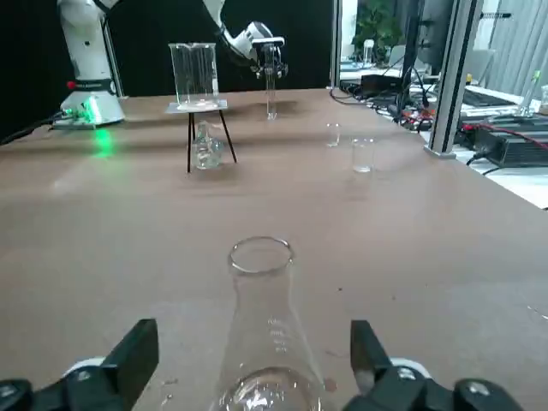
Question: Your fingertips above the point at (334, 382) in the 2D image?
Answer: Yes.

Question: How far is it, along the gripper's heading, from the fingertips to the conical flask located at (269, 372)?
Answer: Still 0.108 meters.

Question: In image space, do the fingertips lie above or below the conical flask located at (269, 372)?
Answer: In the photo, the fingertips are above the conical flask located at (269, 372).

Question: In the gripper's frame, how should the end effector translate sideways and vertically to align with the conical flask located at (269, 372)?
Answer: It's 0.003 meters to the right and 0.096 meters down in the gripper's frame.

